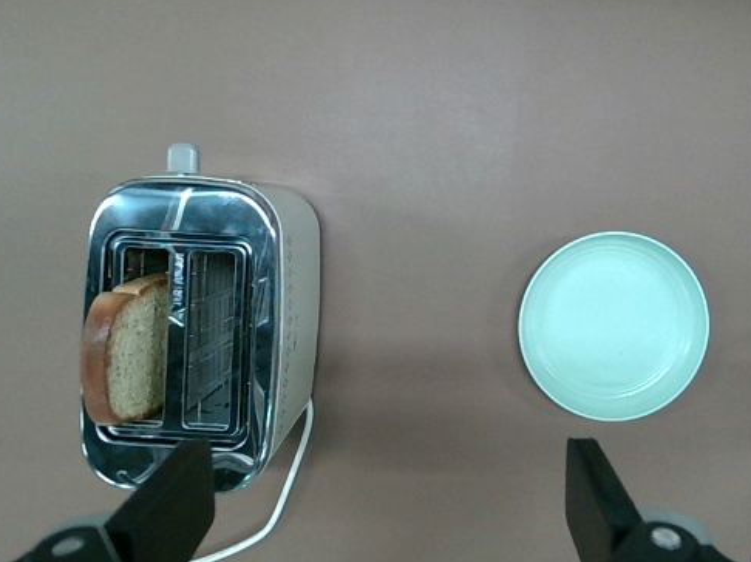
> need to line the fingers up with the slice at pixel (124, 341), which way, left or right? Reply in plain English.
In this image, the slice at pixel (124, 341) sits on the gripper's left.
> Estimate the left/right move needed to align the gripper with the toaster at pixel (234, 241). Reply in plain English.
Relative to the jaws, the side-to-side position of the toaster at pixel (234, 241) is 14.0 cm to the left.
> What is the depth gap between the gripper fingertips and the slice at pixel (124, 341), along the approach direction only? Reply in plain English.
Along the tool axis, the slice at pixel (124, 341) sits beyond the tool tip by 26.7 cm.
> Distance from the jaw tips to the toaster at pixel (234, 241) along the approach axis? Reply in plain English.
The toaster at pixel (234, 241) lies ahead of the gripper tips, along the gripper axis, by 29.7 cm.
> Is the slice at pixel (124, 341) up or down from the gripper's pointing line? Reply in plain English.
For pointing at the slice at pixel (124, 341), the required vertical shift in the tool frame is down.
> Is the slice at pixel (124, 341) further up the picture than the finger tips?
Yes.
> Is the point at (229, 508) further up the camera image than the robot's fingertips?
No.
